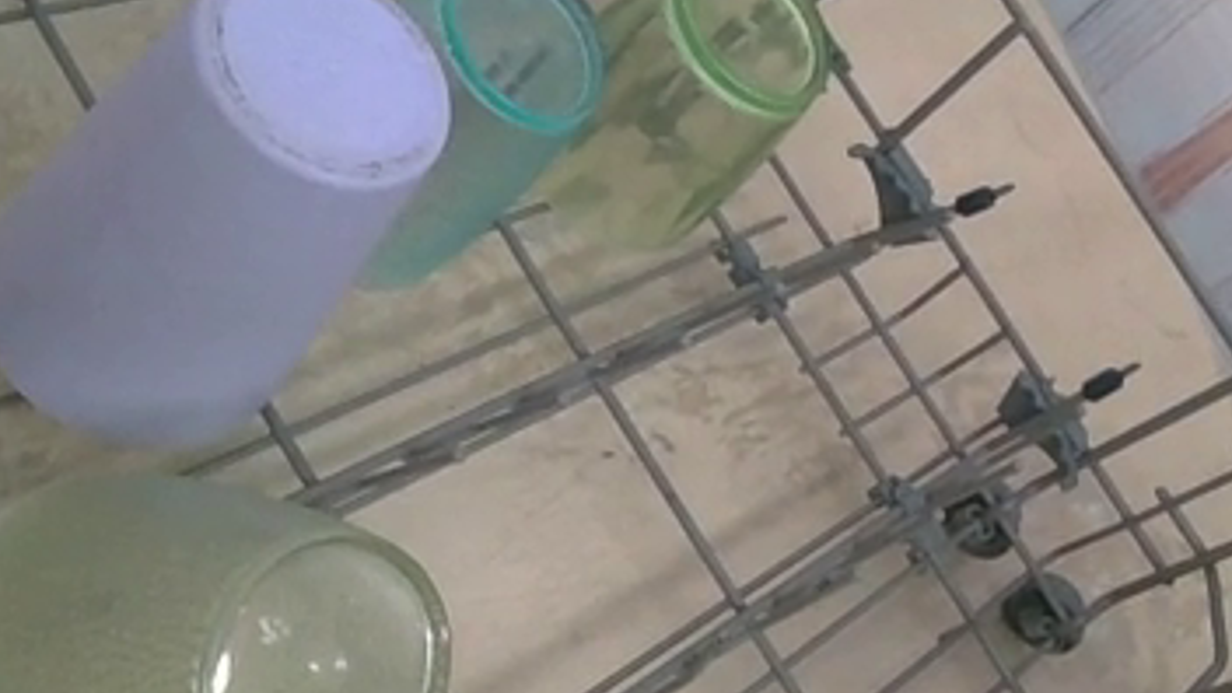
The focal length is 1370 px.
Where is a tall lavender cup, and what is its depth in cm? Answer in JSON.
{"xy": [159, 274], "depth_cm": 31.5}
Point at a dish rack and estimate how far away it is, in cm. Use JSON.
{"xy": [967, 568], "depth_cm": 57.5}
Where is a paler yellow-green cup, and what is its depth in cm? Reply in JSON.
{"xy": [159, 638], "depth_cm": 27.2}
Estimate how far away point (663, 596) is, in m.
0.49
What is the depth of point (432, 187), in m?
0.39
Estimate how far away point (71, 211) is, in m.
0.32
